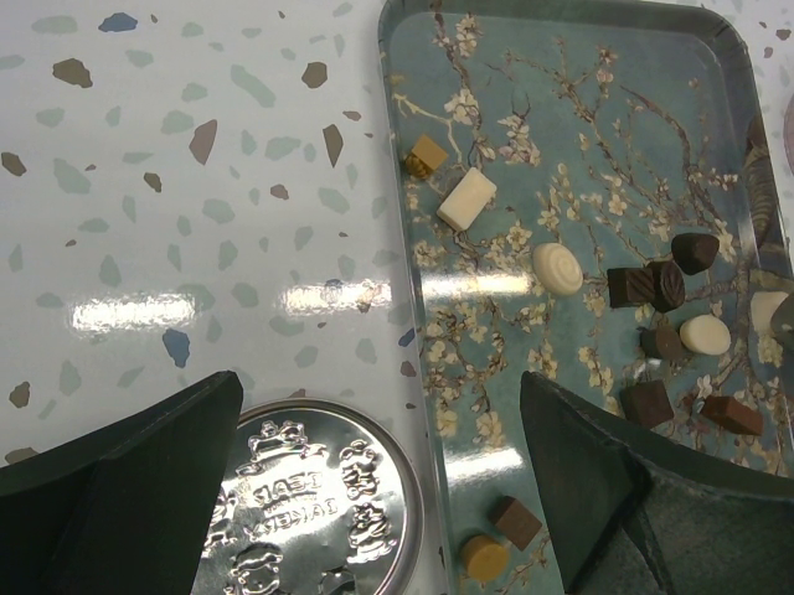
For alignment with the tray at <608, 114>, the direction of travel is right.
With respect to the fingers, the cream block at <469, 197> is located on the right.
Of the embossed silver lid at <318, 513> and the brown chocolate at <519, 526>, the manipulator's fingertips sit nearer to the embossed silver lid.
